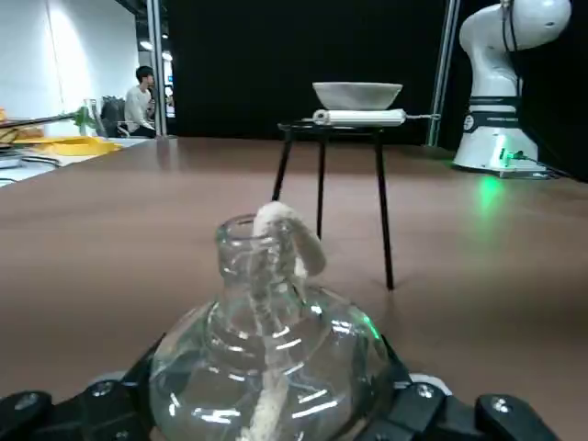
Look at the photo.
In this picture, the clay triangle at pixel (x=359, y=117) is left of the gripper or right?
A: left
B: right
B: right
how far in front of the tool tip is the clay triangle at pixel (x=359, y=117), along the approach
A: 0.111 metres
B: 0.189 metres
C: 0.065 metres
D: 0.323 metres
A: 0.111 metres
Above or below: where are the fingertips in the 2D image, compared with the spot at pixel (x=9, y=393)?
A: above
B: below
A: above
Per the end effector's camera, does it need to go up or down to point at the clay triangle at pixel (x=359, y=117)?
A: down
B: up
B: up
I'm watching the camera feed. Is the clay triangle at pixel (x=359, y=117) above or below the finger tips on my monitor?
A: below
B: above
B: above
